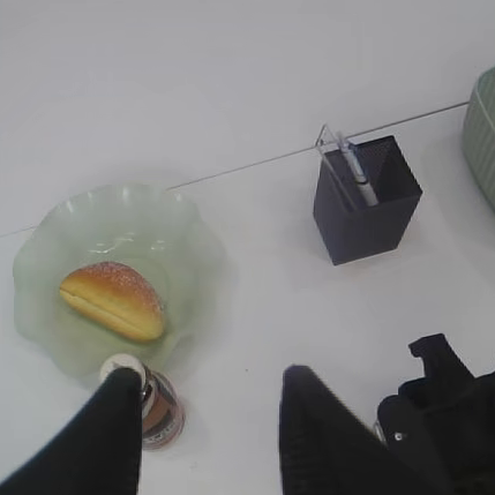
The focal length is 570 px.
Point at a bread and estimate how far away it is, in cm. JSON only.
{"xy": [112, 300], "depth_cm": 54.8}
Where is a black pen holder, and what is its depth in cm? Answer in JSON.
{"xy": [370, 212], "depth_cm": 52.3}
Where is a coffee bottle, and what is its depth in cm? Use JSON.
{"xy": [160, 417], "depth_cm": 46.2}
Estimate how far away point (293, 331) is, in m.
0.581
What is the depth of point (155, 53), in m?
0.783
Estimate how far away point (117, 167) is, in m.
0.702
